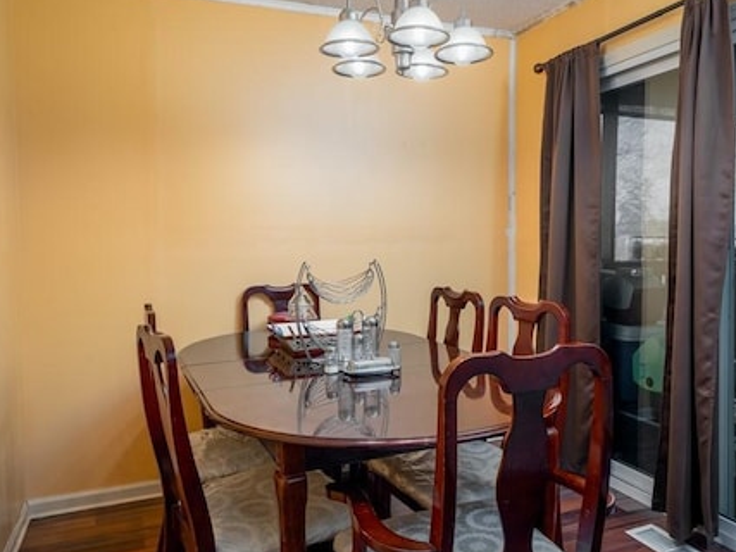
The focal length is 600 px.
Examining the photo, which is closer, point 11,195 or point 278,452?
point 278,452

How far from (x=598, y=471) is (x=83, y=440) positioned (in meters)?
2.42

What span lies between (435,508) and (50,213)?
2344 mm

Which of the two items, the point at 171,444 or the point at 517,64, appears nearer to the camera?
the point at 171,444

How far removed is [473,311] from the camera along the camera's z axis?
361cm

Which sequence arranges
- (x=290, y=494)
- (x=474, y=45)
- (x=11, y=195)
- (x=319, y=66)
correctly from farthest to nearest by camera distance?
(x=319, y=66), (x=11, y=195), (x=474, y=45), (x=290, y=494)

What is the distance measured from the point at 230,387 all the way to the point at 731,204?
6.34 ft

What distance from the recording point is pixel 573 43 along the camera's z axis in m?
3.09

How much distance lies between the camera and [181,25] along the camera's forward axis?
2.90 metres

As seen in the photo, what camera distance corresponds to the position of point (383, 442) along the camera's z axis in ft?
4.69

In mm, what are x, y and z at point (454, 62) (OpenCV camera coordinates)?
(304, -752, 2065)

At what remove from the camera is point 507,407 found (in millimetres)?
1687

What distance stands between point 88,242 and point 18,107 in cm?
67

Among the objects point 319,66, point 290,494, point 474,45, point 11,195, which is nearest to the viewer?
point 290,494

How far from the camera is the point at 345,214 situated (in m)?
3.26

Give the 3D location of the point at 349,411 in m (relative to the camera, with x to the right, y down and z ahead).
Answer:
(-0.05, 0.37, 1.66)

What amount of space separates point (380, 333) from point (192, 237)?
44.4 inches

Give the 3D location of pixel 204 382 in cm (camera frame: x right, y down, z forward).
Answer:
(-54, 35, 199)

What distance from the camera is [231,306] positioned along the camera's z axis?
3.07m

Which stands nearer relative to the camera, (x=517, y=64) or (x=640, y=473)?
(x=640, y=473)

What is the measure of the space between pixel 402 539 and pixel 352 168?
2.29 meters

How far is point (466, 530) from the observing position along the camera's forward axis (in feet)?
5.05

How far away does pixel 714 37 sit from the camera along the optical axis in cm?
220
